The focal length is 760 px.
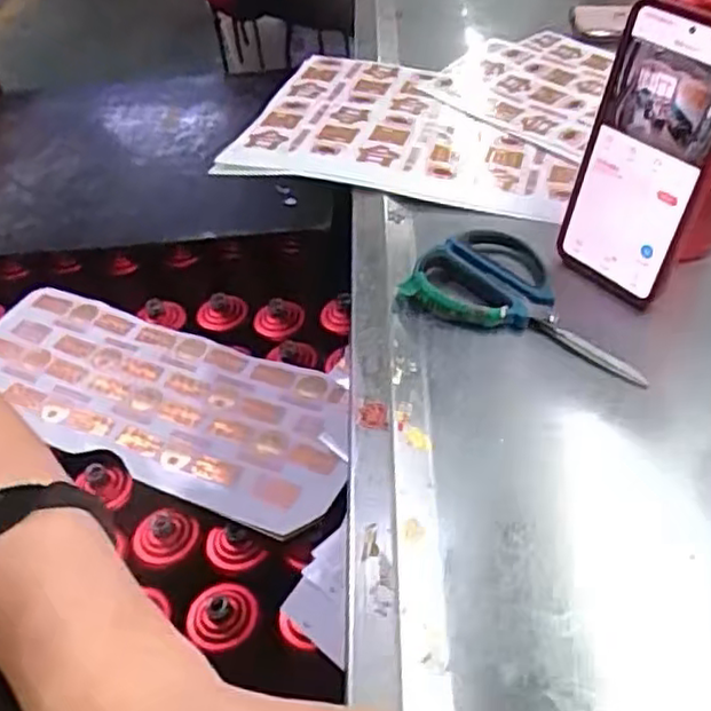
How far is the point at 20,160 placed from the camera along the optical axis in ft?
4.65

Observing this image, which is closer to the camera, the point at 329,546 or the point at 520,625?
the point at 520,625

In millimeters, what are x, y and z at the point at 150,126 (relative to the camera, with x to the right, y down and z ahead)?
(-420, -471, 1597)

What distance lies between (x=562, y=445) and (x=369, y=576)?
129mm

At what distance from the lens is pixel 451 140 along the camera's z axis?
641mm

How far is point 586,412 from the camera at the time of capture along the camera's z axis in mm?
422

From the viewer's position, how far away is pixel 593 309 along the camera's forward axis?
1.626 feet

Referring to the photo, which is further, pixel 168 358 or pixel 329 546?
pixel 168 358

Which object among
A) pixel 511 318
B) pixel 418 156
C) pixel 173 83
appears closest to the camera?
pixel 511 318

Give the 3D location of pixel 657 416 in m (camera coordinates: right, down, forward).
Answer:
(0.170, 0.034, 0.420)

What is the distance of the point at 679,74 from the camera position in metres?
0.42

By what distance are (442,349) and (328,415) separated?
511 mm

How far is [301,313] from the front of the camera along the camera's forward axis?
112.7 centimetres

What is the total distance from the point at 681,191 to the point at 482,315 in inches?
5.41

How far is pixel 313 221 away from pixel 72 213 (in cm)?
43.1

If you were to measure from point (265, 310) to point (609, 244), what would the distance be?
71.6 cm

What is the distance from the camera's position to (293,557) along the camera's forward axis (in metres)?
0.82

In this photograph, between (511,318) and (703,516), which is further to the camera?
(511,318)

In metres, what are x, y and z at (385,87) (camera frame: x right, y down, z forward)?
(0.028, -0.245, 0.700)

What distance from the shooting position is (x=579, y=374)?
443mm

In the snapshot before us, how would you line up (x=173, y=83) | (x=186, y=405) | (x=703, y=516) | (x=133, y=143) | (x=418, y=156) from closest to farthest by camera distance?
(x=703, y=516) → (x=418, y=156) → (x=186, y=405) → (x=133, y=143) → (x=173, y=83)

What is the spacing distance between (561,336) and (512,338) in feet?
0.10

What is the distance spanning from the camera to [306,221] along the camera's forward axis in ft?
4.09
